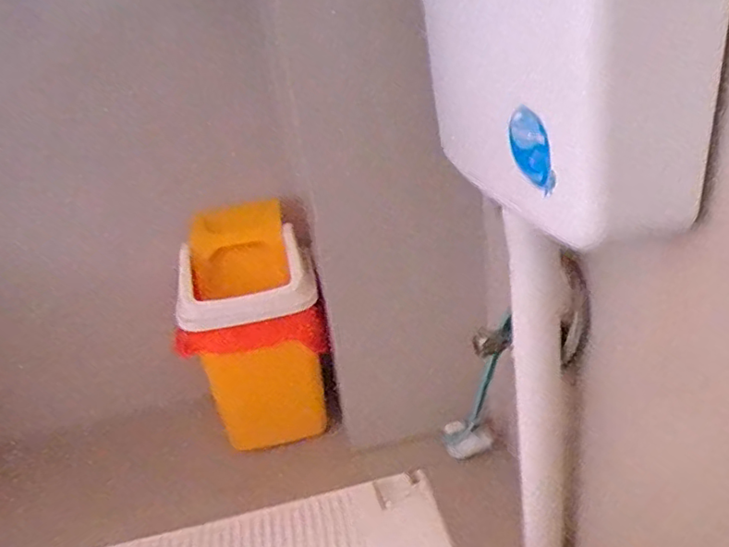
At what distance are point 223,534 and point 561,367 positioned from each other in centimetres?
59.6

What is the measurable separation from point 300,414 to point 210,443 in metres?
0.166

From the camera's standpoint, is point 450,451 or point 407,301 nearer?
point 450,451

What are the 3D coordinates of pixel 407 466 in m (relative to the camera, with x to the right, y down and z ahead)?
(0.072, 0.324, 1.022)

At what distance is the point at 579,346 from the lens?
66.2 cm

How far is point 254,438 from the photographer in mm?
1072

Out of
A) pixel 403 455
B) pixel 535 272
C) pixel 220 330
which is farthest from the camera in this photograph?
pixel 403 455

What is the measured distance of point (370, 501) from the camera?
0.948 metres

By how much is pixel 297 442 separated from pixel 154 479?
0.249 metres

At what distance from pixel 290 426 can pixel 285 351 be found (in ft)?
0.527

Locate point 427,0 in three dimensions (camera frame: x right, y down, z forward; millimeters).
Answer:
(66, -286, 637)

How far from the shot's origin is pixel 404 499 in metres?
0.942

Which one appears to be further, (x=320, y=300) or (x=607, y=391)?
(x=320, y=300)

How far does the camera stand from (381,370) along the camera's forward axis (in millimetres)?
1083

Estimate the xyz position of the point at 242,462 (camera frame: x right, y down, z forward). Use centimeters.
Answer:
(-21.6, 33.4, 107.4)

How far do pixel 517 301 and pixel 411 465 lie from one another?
19.16 inches

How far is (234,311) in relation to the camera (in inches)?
36.33

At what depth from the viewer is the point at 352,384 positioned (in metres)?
1.086

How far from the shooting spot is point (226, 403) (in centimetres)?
102.4

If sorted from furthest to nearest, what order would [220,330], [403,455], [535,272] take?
[403,455]
[220,330]
[535,272]

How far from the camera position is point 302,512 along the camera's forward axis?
3.136ft

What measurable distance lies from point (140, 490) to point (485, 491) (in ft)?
1.865

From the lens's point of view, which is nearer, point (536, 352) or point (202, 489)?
point (536, 352)
